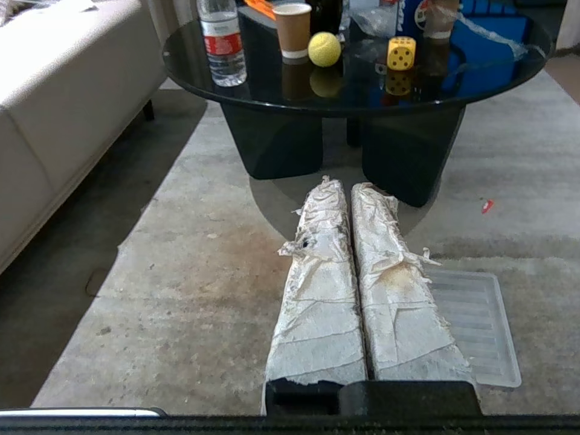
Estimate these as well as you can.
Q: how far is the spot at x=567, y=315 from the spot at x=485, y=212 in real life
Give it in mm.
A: 348 mm
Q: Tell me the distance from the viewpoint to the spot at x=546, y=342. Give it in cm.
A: 75.9 cm
